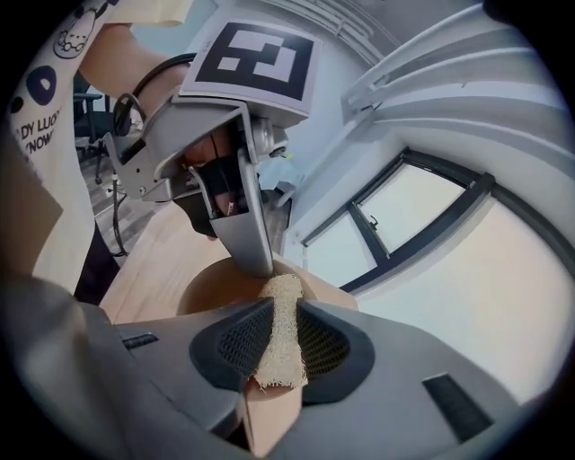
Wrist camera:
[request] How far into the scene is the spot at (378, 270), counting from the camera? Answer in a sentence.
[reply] In this image, the depth of the spot at (378, 270) is roughly 73 cm.
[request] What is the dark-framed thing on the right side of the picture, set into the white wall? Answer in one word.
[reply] Window
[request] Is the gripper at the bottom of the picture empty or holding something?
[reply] It is holding a rough, beige piece of material between its dark pads.
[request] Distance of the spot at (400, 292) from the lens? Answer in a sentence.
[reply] The distance from the camera to the spot at (400, 292) comes out to 62 cm.
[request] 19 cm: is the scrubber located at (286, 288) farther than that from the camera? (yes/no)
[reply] No.
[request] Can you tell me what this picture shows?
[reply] A wide-angle view shows a gripper holding a rough beige item above a light wooden surface, with a second metal device bearing a black-and-white square marker near a person on the left, in a white room with a window.
